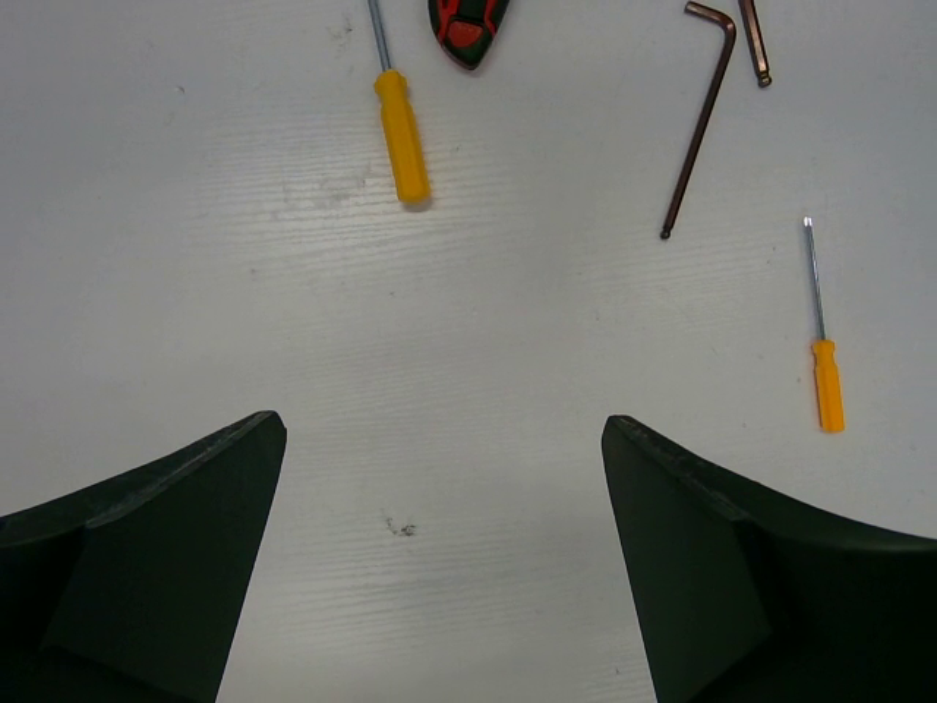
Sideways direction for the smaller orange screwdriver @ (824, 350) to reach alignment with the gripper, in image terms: left.
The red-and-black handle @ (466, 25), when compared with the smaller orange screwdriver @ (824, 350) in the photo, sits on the left.
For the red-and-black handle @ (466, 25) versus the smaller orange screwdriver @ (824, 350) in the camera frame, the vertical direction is up.
